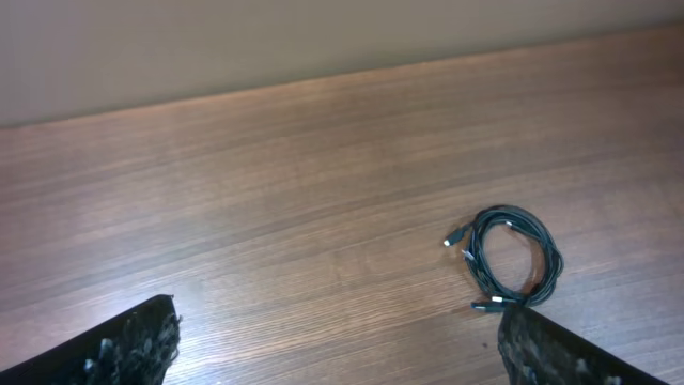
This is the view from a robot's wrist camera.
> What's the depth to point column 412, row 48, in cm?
56.5 cm
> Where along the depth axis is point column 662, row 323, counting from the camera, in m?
0.415 m
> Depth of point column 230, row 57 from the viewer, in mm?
496 mm
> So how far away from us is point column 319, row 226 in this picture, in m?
0.452 m
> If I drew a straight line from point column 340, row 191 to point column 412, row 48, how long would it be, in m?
0.278 m
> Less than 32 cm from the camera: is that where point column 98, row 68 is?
no
